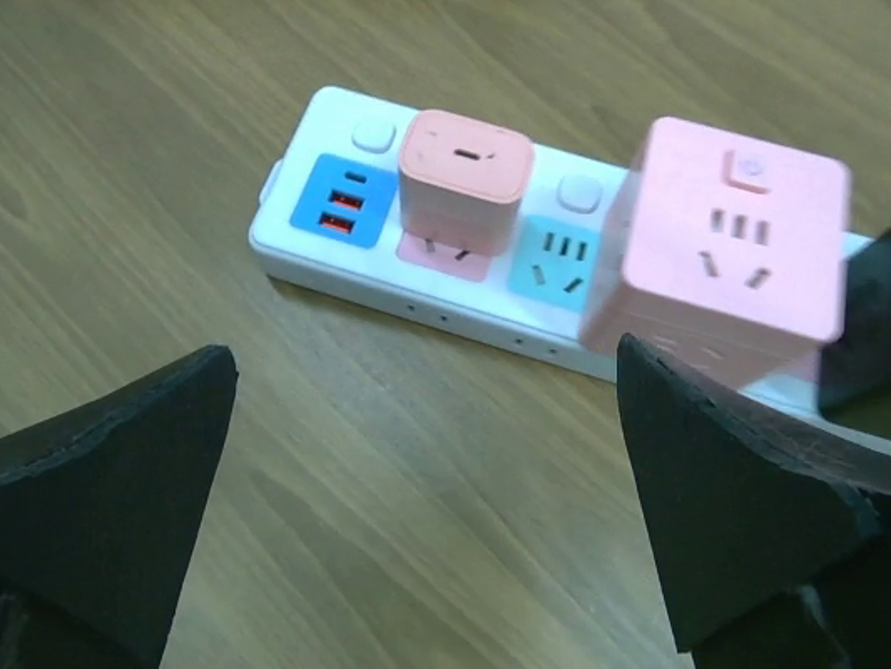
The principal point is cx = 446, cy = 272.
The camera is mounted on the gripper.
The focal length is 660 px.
Q1. Measured from the camera, what are the coordinates of the white power strip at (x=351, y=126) along x right, y down, z forward? Please use cm.
A1. (-3.7, -5.8, 26.1)

Q2. I need the 3D location of the pink cube socket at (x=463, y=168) in the camera's coordinate frame (x right, y down, z forward). What is it in cm?
A2. (0.6, -3.3, 20.7)

